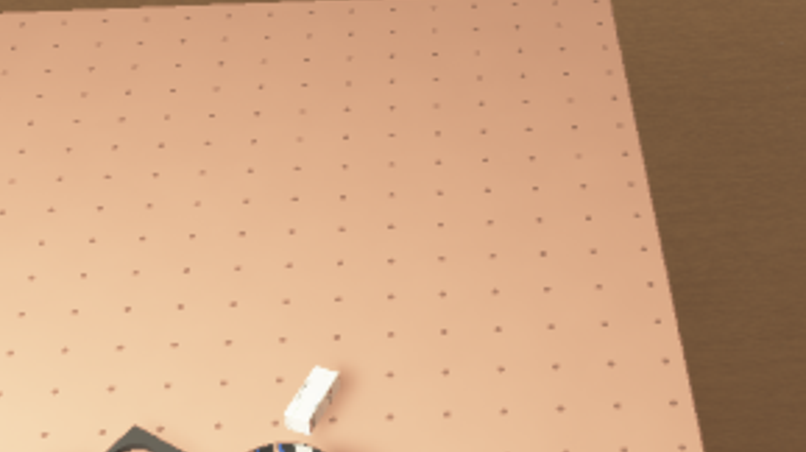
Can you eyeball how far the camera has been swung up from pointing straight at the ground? 48°.
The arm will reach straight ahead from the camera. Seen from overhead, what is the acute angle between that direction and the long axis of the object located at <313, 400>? 27°.
